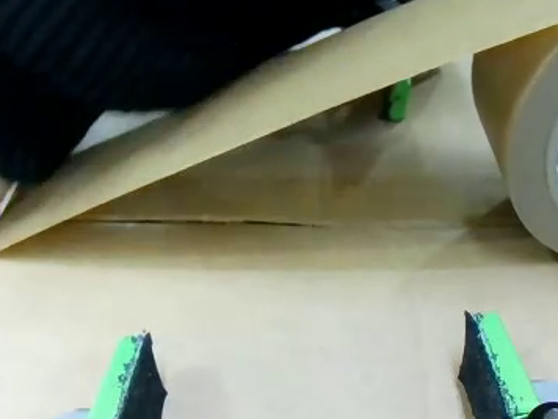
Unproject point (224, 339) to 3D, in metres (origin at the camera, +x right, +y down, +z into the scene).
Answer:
(-0.015, 0.036, 0.154)

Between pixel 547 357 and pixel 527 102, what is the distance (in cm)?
6.8

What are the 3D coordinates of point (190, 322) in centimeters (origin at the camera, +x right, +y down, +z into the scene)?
(-2.5, 3.2, 16.0)

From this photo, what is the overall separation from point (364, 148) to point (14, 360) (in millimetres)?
148

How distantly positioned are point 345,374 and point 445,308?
36 millimetres

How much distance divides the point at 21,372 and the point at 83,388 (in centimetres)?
2.2

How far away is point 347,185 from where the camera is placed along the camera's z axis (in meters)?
0.206

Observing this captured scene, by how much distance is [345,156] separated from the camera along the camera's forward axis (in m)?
0.219

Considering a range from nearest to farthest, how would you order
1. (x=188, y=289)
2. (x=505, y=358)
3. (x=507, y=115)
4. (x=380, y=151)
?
(x=505, y=358), (x=507, y=115), (x=188, y=289), (x=380, y=151)

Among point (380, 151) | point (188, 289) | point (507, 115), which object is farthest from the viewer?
point (380, 151)

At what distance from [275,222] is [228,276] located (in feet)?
0.092

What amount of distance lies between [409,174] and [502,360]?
10.6 cm

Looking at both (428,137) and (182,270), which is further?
(428,137)

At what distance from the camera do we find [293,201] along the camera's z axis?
201 mm

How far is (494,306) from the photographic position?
15.4cm

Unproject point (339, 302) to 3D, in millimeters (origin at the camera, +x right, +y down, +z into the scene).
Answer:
(17, 26, 161)

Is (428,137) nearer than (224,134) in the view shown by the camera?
No

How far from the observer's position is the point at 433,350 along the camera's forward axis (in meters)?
0.145

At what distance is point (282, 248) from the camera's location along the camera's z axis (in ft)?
0.608

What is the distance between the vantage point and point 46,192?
0.191 m

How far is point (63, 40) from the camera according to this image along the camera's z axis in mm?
139

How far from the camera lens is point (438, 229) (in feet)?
0.594

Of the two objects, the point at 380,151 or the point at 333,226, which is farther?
the point at 380,151
